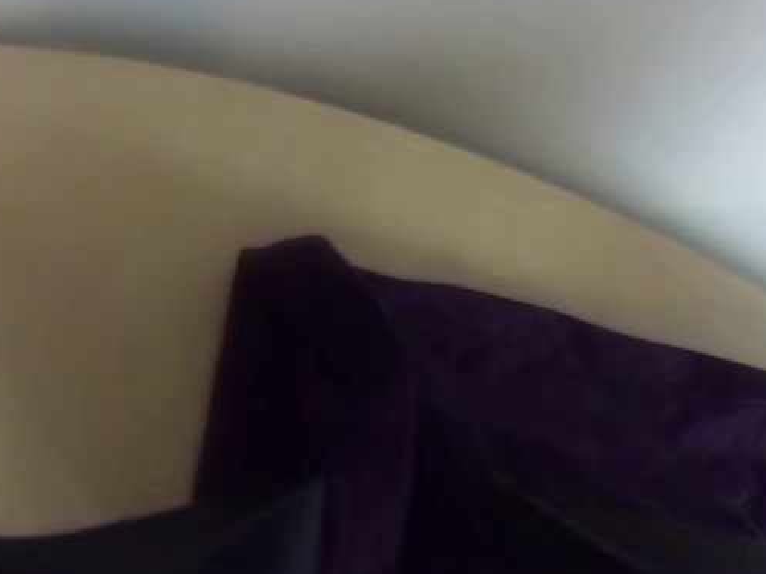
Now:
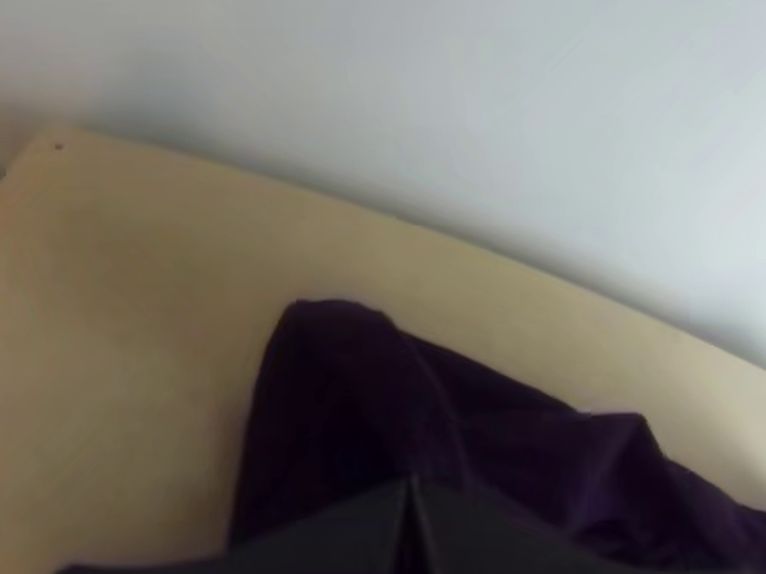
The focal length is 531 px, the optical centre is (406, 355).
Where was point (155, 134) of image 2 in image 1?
[63, 26]
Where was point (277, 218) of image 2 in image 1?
[207, 142]
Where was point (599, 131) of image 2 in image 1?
[705, 23]
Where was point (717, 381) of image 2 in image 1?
out of view
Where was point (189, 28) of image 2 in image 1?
out of view
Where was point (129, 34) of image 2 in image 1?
out of view
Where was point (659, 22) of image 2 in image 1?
out of view
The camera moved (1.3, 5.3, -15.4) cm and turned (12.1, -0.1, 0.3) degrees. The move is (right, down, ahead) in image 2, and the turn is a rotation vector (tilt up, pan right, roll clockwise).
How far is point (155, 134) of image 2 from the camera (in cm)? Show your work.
Match in image 1: (63, 26)
Lens distortion: too large to triangulate
Depth by eye ≈ 44.7 cm
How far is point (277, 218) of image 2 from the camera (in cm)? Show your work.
Match in image 1: (207, 142)
Lens distortion: too large to triangulate
Depth by eye ≈ 35.0 cm
